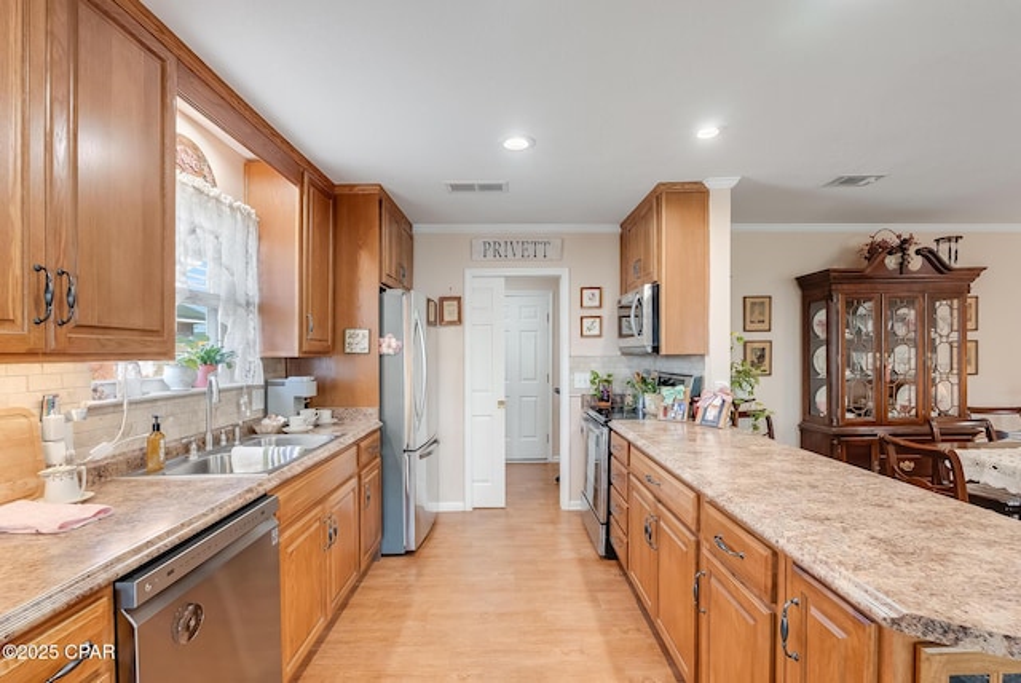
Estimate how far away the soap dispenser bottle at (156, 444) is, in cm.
186.7
